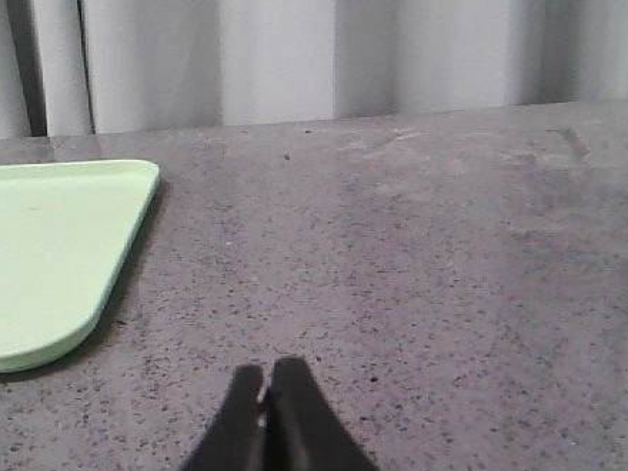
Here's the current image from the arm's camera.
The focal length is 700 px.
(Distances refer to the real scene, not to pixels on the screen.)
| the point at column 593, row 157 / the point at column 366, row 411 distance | 0.339 metres |
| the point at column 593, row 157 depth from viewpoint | 0.526 metres |
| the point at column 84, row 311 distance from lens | 0.320 metres |
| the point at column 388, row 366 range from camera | 0.293 metres |
